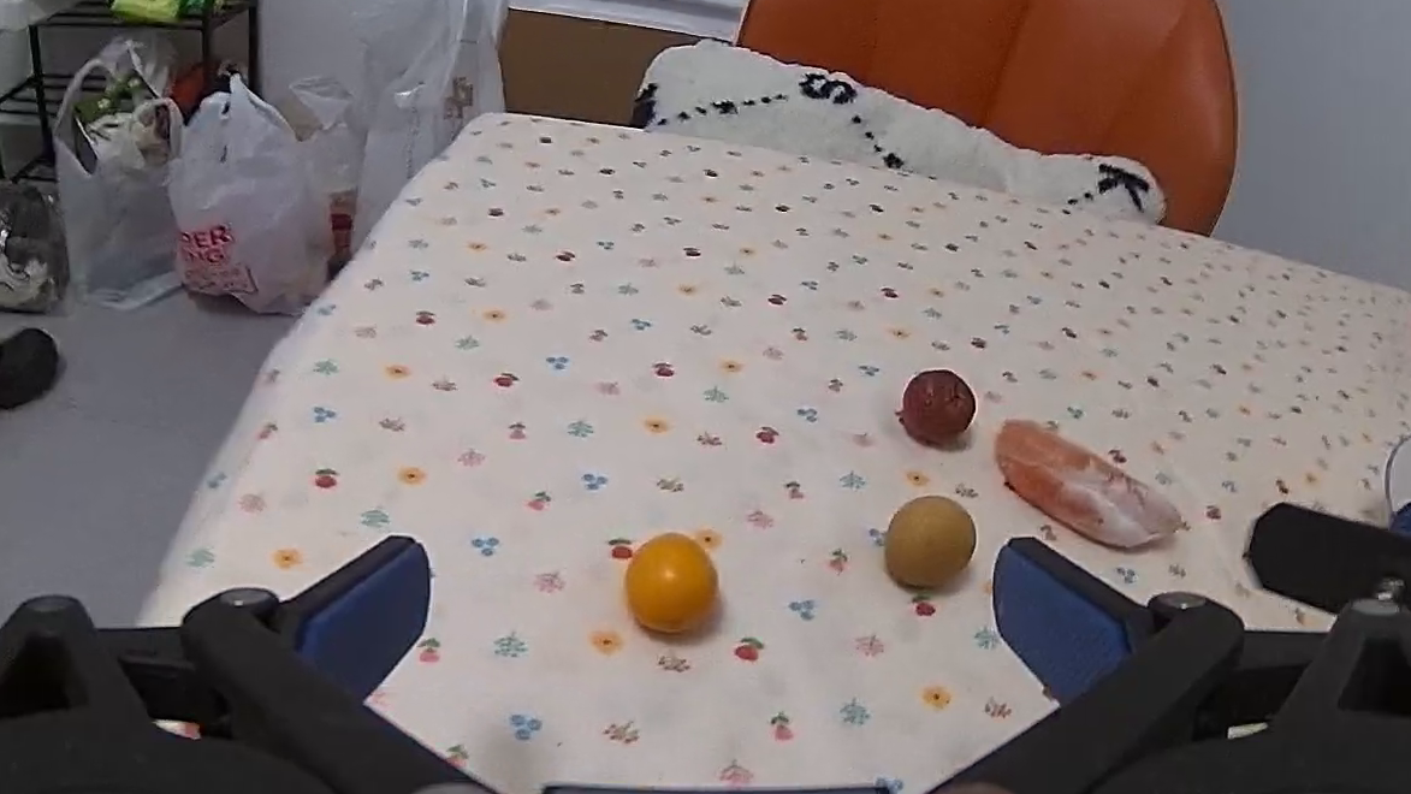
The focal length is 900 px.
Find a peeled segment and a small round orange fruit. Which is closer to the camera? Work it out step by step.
Peeled segment: at (1061, 477), depth ≈ 28.3 cm
Small round orange fruit: at (667, 574), depth ≈ 22.0 cm
Depths: 22.0 < 28.3
Closer: small round orange fruit
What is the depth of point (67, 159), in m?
1.253
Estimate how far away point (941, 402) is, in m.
0.303
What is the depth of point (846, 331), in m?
0.362
